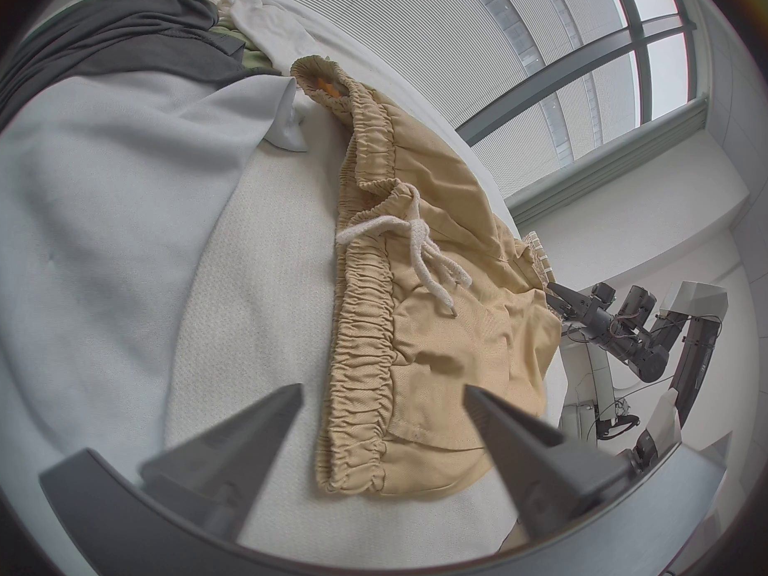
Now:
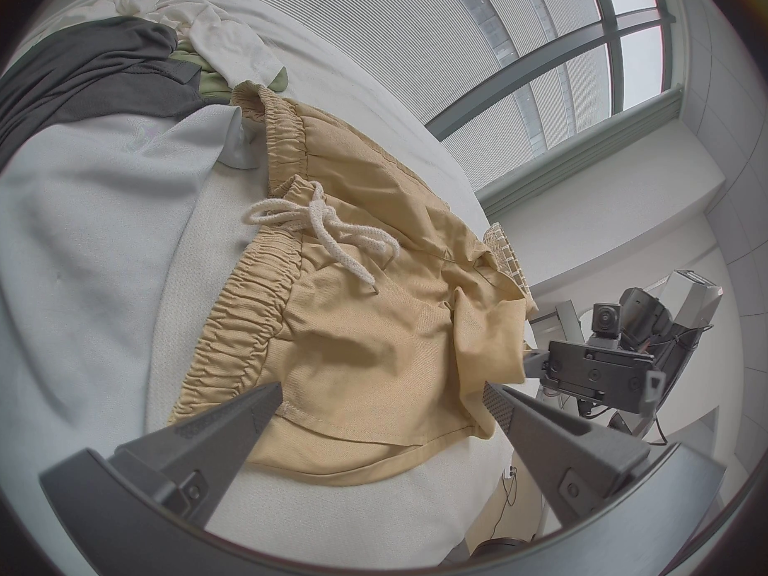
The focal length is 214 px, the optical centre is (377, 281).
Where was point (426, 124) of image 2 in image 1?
[456, 130]
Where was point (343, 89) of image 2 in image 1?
[387, 90]
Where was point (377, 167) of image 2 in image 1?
[459, 162]
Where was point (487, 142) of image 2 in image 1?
[515, 150]
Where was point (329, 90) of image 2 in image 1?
[376, 89]
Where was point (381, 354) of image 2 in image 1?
[467, 365]
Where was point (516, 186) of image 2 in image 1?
[543, 195]
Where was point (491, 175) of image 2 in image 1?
[518, 183]
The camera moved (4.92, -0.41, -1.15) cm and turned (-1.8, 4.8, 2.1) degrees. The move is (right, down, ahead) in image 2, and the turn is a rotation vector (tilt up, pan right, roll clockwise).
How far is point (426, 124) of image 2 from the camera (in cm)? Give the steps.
Match in image 1: (456, 130)
Lens distortion: too large to triangulate
Depth ~ 120.5 cm
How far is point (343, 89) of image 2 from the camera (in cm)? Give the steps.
Match in image 1: (387, 90)
Lens distortion: too large to triangulate
Depth ~ 35.8 cm
